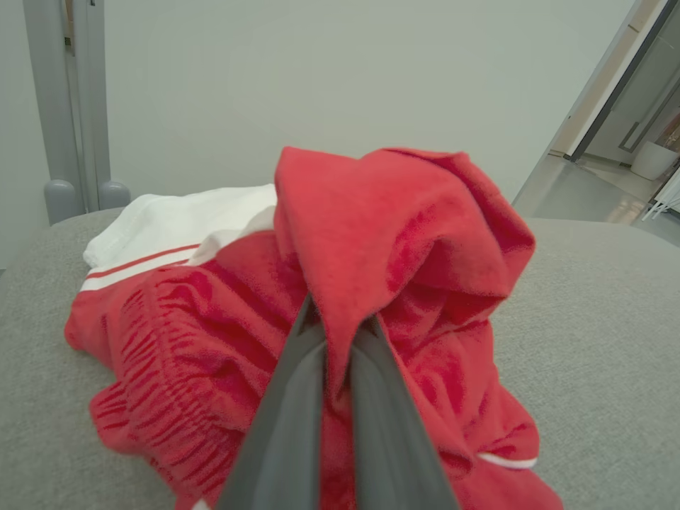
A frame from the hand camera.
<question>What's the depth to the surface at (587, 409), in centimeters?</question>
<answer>23.3 cm.</answer>
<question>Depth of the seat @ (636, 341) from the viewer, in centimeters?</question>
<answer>32.6 cm.</answer>
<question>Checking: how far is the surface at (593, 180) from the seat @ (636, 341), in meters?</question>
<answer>3.756 m.</answer>
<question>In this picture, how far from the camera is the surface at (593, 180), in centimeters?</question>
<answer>333.4 cm.</answer>
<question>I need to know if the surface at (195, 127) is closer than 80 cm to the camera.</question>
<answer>Yes.</answer>
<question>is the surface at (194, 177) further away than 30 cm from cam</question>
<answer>Yes.</answer>
